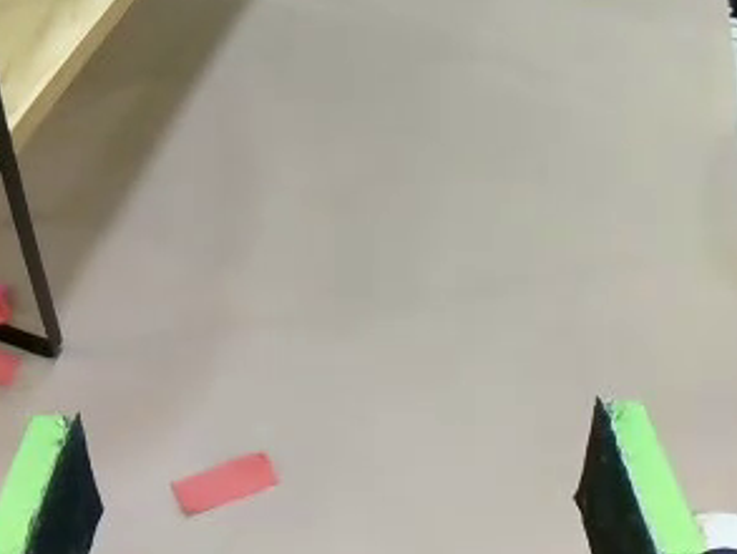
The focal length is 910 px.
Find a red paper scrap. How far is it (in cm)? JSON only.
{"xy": [240, 477], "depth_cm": 44.6}
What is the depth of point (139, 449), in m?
0.455
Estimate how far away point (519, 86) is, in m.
0.682
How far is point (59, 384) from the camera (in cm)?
47.9
